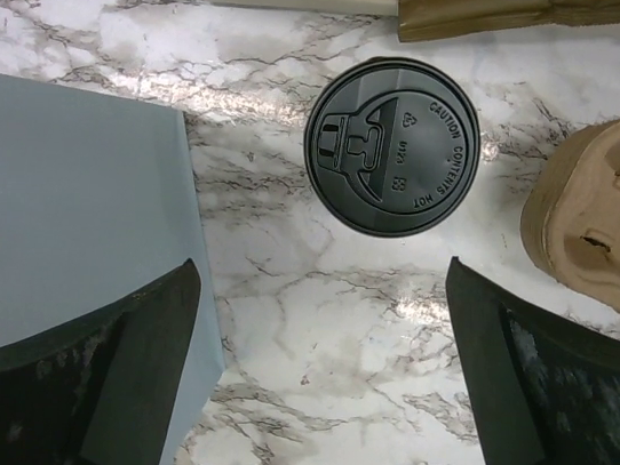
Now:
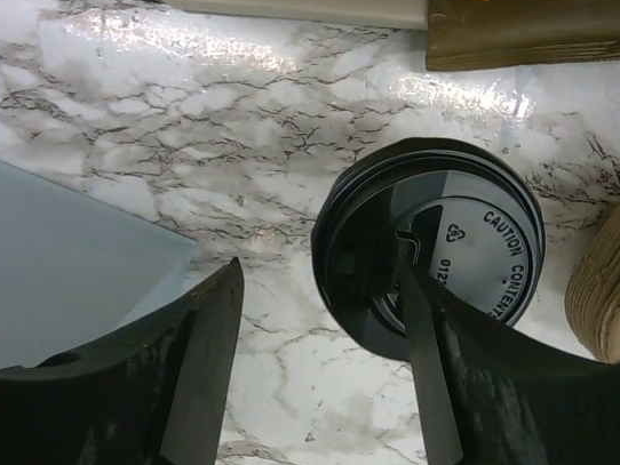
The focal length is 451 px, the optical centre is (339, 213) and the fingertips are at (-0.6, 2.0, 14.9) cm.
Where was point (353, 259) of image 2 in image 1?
[333, 139]
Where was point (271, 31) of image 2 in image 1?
[280, 19]
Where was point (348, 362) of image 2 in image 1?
[340, 305]
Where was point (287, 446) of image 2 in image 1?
[284, 389]
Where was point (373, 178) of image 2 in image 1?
[345, 79]
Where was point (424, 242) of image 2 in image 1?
[387, 128]
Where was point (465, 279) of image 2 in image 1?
[418, 157]
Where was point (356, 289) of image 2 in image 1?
[335, 166]
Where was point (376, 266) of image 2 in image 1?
[351, 147]
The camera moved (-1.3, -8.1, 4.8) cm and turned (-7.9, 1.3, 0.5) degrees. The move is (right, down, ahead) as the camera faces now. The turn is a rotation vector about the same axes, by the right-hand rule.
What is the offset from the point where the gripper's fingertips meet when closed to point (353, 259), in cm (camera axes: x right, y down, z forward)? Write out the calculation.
Match in image 1: (333, 139)
Lens distortion: small
Without the rotation = (333, 139) rotated by (7.9, -1.3, -0.5) degrees = (321, 73)
Shift in y = 73 - 259 = -186 px
Pixels from centre = 73 - 213 = -140 px
Depth = (focal length · move down - pixels from centre · move ahead) / shift = (451 · (-8.1) - (-140) · 4.8) / (-186) = (-3653.1 - (-672)) / (-186) = -2981.1 / (-186) = 16.0 cm
Right of the camera = (x - centre x) · depth / focal length = (353 - 339) · 16.0 / 451 = 0.5 cm
Down from the camera = (y - centre y) · depth / focal length = (259 - 213) · 16.0 / 451 = 1.6 cm
Offset = (right, down, depth) - fingertips = (0.5, 1.6, 16.0) - (-0.6, 2.0, 14.9) = (1.1, -0.4, 1.1) cm
Between the fingers? maybe
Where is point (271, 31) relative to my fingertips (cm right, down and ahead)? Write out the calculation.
Match in image 1: (280, 19)
Lens distortion: small
Without the rotation = (280, 19) rotated by (7.9, -1.3, -0.5) degrees = (263, -60)
Shift in y = -60 - 31 = -91 px
Pixels from centre = -60 - 213 = -273 px
Depth = (focal length · move down - pixels from centre · move ahead) / shift = (451 · (-8.1) - (-273) · 4.8) / (-91) = (-3653.1 - (-1310.4)) / (-91) = -2342.7 / (-91) = 25.7 cm
Right of the camera = (x - centre x) · depth / focal length = (271 - 339) · 25.7 / 451 = -3.9 cm
Down from the camera = (y - centre y) · depth / focal length = (31 - 213) · 25.7 / 451 = -10.4 cm
Offset = (right, down, depth) - fingertips = (-3.9, -10.4, 25.7) - (-0.6, 2.0, 14.9) = (-3.3, -12.4, 10.8) cm
Between the fingers? no
